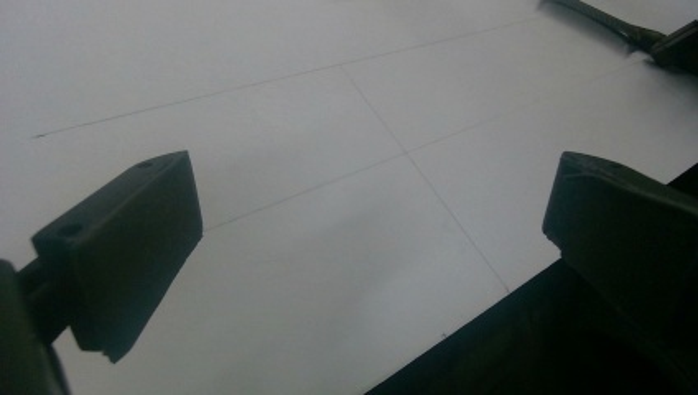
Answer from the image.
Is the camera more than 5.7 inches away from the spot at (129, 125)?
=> Yes.
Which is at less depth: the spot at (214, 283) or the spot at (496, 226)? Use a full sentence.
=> In the depth comparison of the spot at (214, 283) and the spot at (496, 226), the closer one is the spot at (214, 283).
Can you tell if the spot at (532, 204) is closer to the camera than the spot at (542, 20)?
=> Yes.
